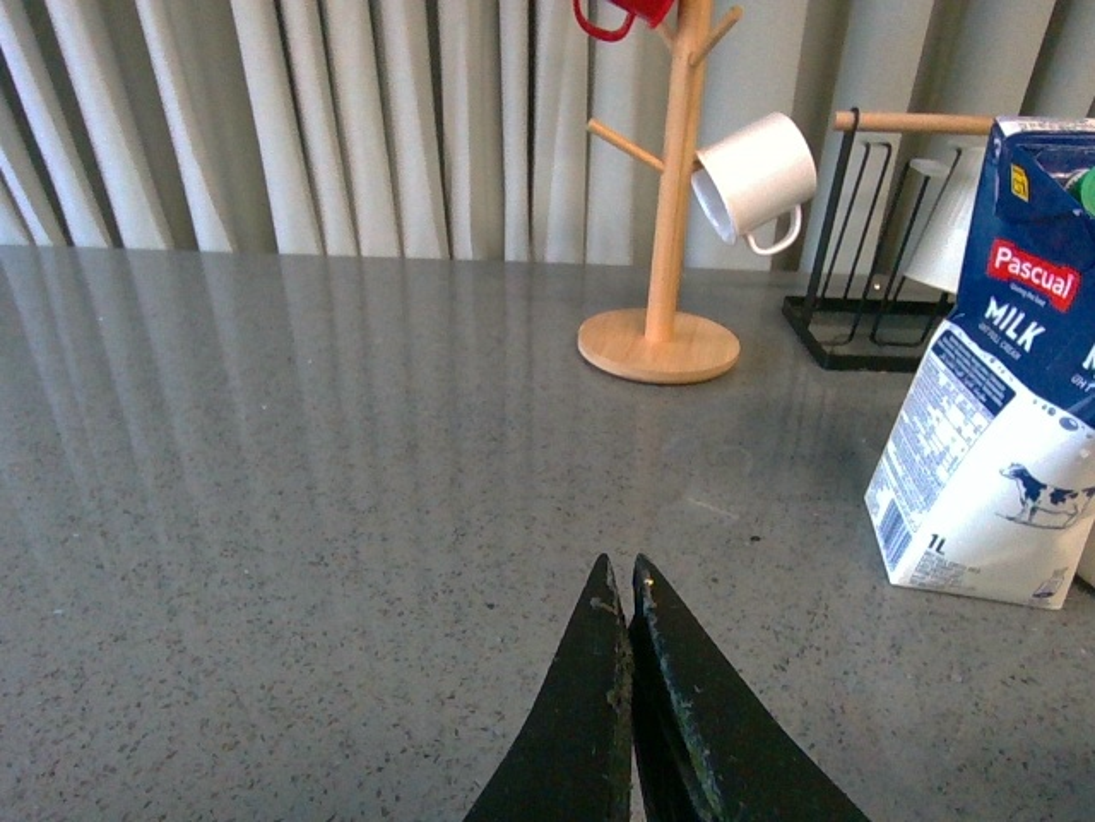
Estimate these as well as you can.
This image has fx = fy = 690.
Is the small white cup at <753, 180> more than 0.06 m in width? (Y/N)
Answer: Y
So how far away from us is the small white cup at <753, 180> in this picture?
Answer: Depth: 0.456 m.
At what distance from the camera does the wooden tree at <662, 206> appear?
Answer: 0.482 m, roughly.
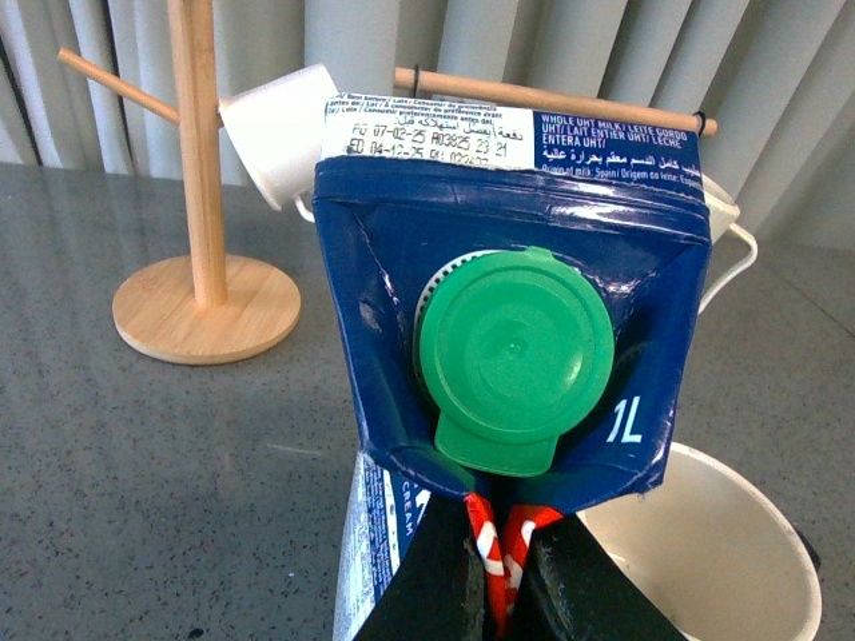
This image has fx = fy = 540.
Is the green cap at <515, 354> more than 0.056 m in width? (Y/N)
Answer: N
So how far away from us is the green cap at <515, 354> in this picture?
Answer: Depth: 0.077 m.
At what distance from the camera does the small white cup at <273, 127> appear?
Answer: 0.300 m, roughly.
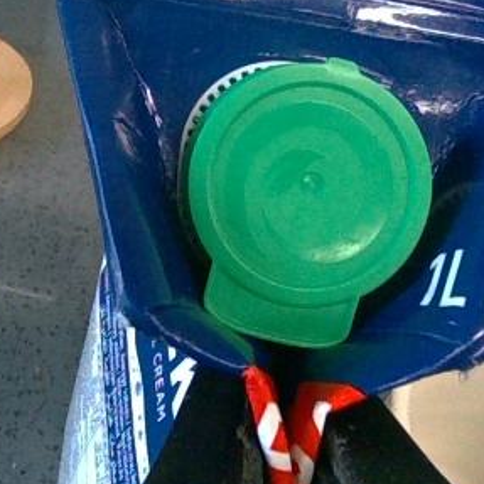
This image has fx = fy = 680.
So how far away from us is the green cap at <307, 193> in this picture?
Answer: Depth: 0.078 m.
